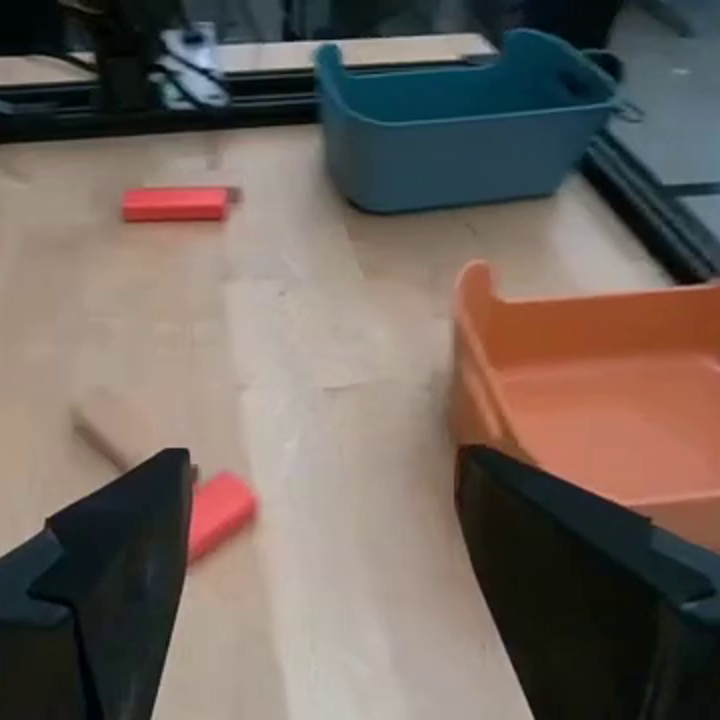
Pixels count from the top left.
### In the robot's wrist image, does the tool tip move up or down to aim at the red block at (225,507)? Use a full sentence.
Judging by the wrist camera, the tool tip reaches alignment with the red block at (225,507) by moving down.

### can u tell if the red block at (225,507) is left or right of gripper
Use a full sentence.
To grasp the red block at (225,507), the jaws have to slide left.

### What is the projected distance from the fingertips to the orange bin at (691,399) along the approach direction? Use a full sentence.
Depth-wise, along the approach, the orange bin at (691,399) lies in front of the fingers by 231 millimeters.

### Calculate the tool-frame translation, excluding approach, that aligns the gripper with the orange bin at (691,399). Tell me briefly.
You'd move 225 millimeters right and 88 millimeters down.

